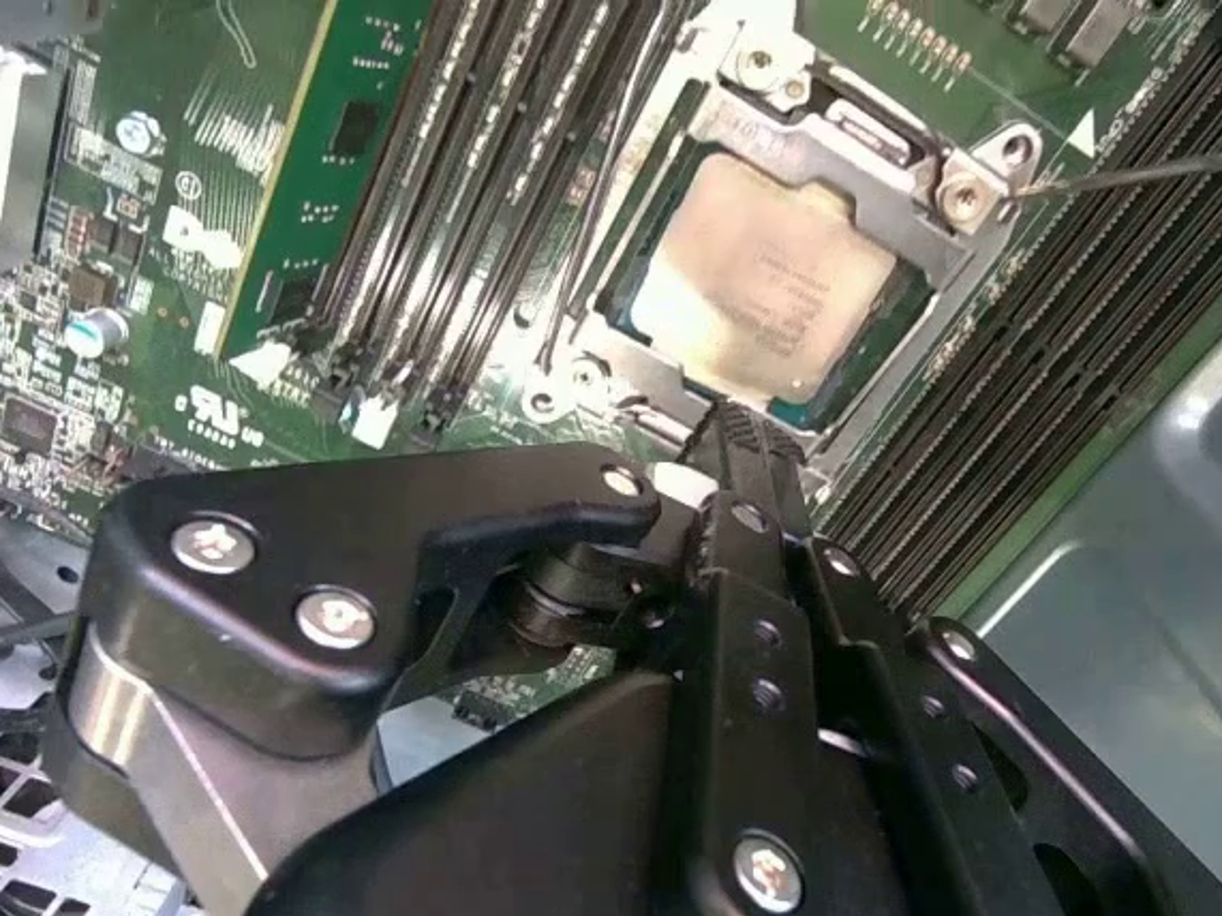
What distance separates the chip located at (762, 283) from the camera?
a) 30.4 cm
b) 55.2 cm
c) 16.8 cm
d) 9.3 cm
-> c)
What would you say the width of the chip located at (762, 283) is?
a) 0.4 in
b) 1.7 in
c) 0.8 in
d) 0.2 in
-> b)
